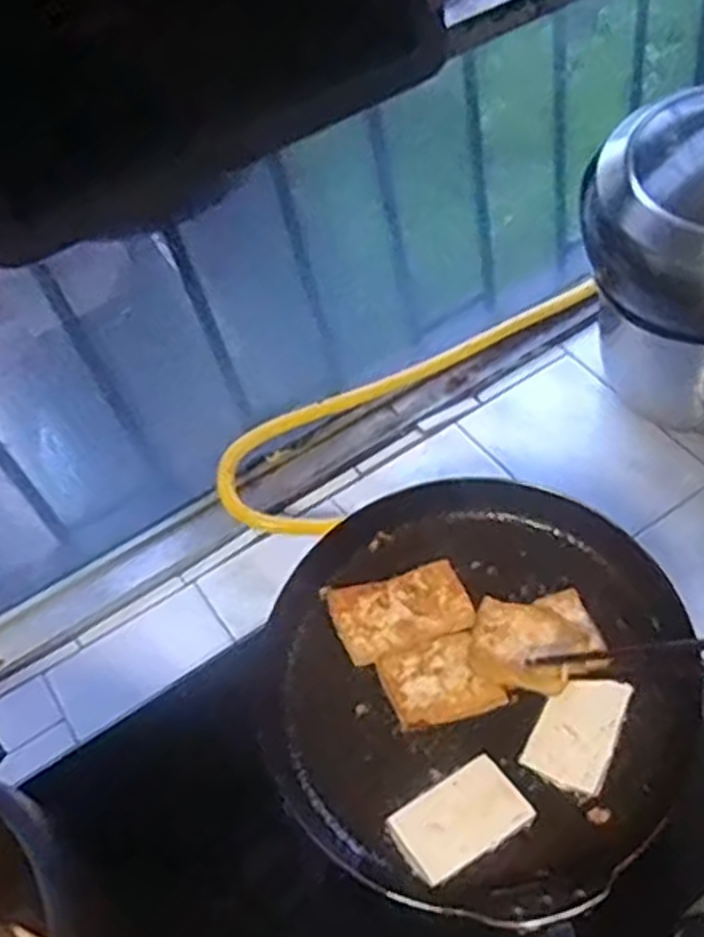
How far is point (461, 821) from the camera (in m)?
0.566
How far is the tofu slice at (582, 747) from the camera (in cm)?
59.6
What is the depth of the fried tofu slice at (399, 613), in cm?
62.4
